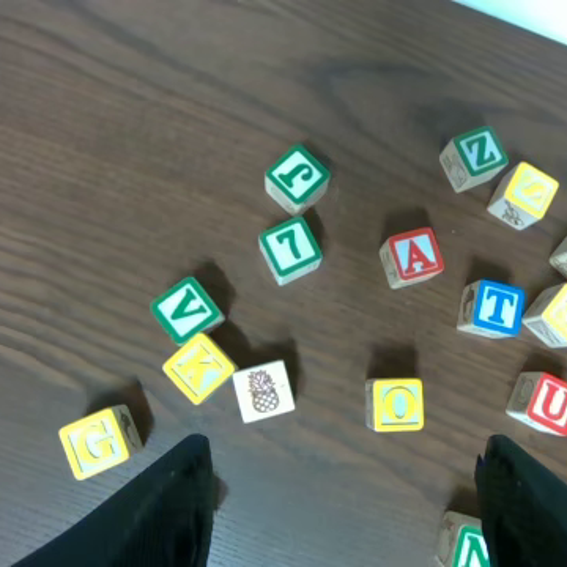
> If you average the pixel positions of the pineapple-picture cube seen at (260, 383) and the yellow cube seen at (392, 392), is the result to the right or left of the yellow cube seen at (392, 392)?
Left
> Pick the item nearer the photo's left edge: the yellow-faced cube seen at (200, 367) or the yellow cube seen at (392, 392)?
The yellow-faced cube
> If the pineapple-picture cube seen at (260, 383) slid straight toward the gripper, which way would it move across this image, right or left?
Right
